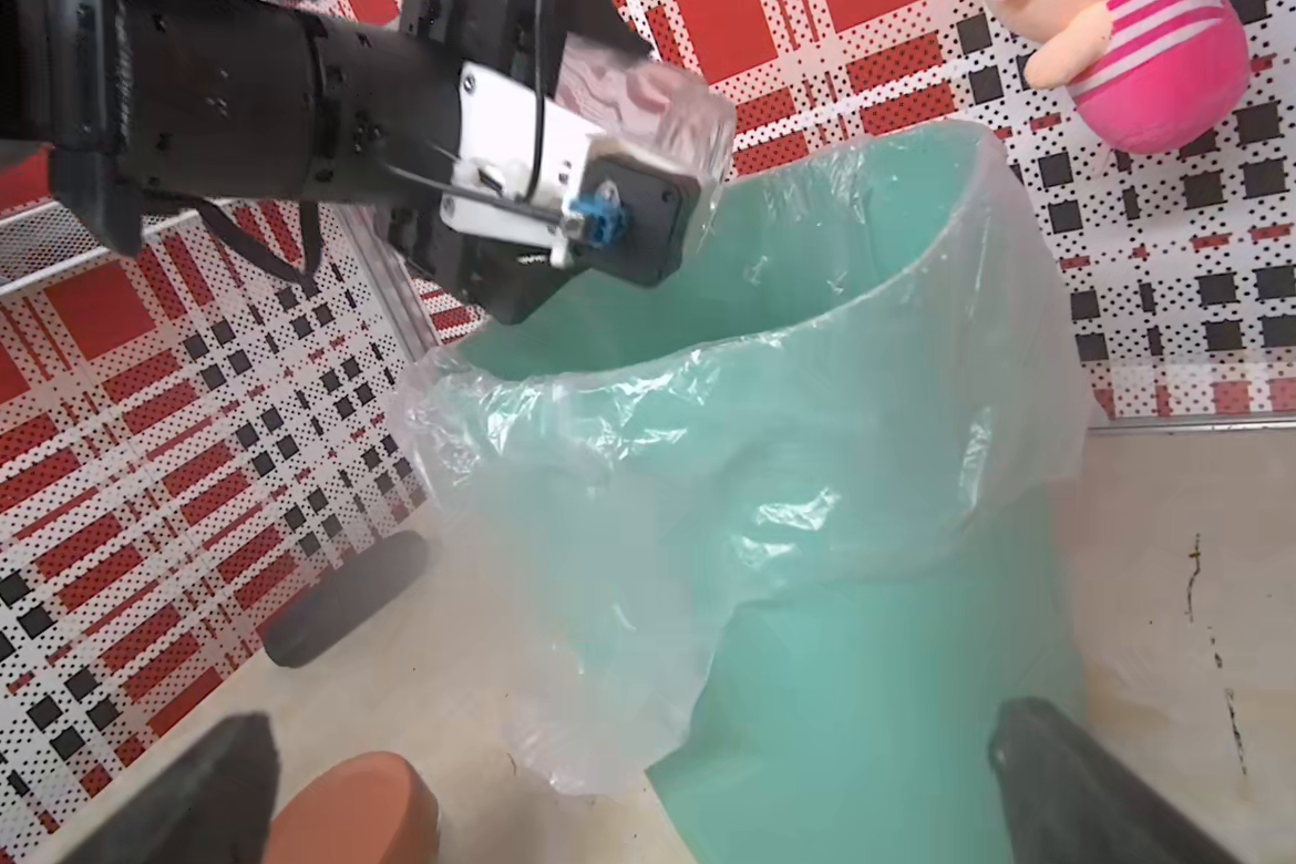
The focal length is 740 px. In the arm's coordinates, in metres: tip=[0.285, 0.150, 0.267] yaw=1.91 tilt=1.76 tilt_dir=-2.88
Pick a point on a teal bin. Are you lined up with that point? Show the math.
Teal bin: pixel (757, 453)
Spot straight below the gripper: below the image
Error right in the image ≈ 0.030 m
Error up in the image ≈ 0.104 m
Image right, in the arm's axes = (cos(yaw), sin(yaw)) = (cos(1.91), sin(1.91)) = (-0.333, 0.943)
Image up, in the arm's axes = (-sin(yaw), cos(yaw)) = (-0.943, -0.333)
Move = error right · image right + error up · image up = 0.030 · (-0.333, 0.943) + 0.104 · (-0.943, -0.333) = (-0.108, -0.006) m
Goal = tip + move = (0.285, 0.150) + (-0.108, -0.006) = (0.177, 0.144) m
Distance to move = √((-0.108)² + (-0.006)²) = 0.108 m
Lined up (within 0.02 m)? 0.108 ≥ 0.02, so no
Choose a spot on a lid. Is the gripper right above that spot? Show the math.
Lid: pixel (350, 841)
Spot straight below the gripper: below the image
Error right in the image ≈ -0.178 m
Error up in the image ≈ 0.170 m
Image right, in the arm's axes = (cos(yaw), sin(yaw)) = (cos(1.91), sin(1.91)) = (-0.333, 0.943)
Image up, in the arm's axes = (-sin(yaw), cos(yaw)) = (-0.943, -0.333)
Move = error right · image right + error up · image up = -0.178 · (-0.333, 0.943) + 0.170 · (-0.943, -0.333) = (-0.101, -0.224) m
Goal = tip + move = (0.285, 0.150) + (-0.101, -0.224) = (0.184, -0.074) m
Distance to move = √((-0.101)² + (-0.224)²) = 0.246 m
Lined up (within 0.02 m)? 0.246 ≥ 0.02, so no
